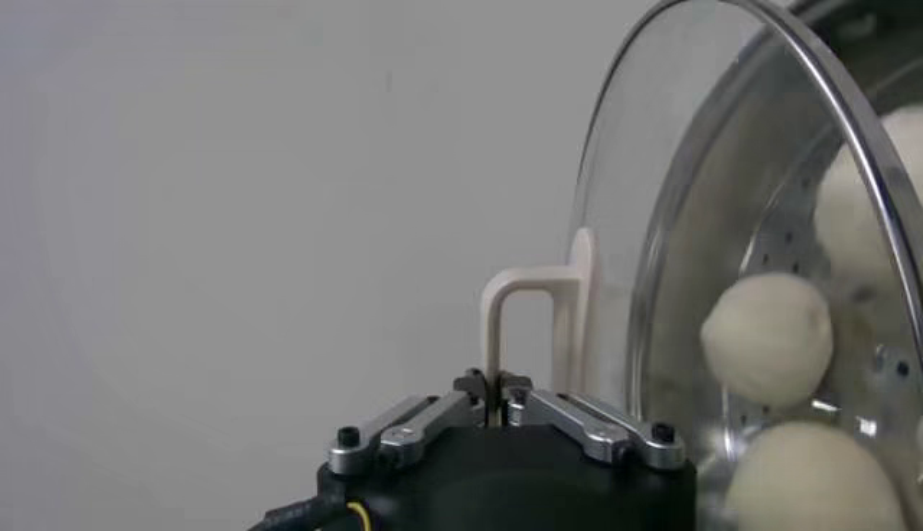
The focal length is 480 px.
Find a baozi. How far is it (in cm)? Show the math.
Position in the image: (766, 339)
Edge pixels: (740, 396), (799, 277)
Apparent size = sqrt((799 - 740)^2 + (396 - 277)^2) = 133 px
True size: about 7.5 cm
Distance from the camera = focal length * true size / apparent size = 480 * 7.5 / 133 = 27.1 cm
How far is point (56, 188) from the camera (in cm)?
51.8
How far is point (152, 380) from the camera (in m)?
0.54
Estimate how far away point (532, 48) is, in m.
0.49
